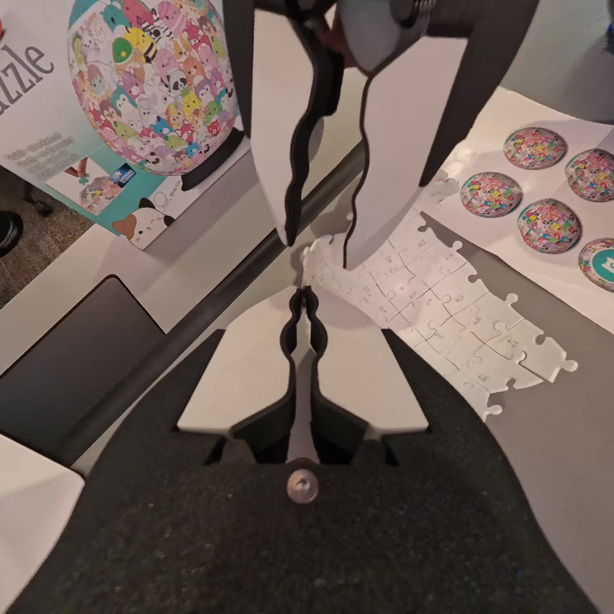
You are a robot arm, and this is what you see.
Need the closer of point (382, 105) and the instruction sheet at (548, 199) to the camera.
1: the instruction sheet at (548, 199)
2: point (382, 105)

2

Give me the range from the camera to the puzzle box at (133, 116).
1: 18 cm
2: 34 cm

1

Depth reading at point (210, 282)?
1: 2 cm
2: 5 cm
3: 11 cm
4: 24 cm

4

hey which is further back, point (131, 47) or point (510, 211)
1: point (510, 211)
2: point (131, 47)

1

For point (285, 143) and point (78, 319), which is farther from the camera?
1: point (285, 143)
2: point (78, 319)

2

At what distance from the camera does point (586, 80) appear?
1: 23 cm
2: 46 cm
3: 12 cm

1

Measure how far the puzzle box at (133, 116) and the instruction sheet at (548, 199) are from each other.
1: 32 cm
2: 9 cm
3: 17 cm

1

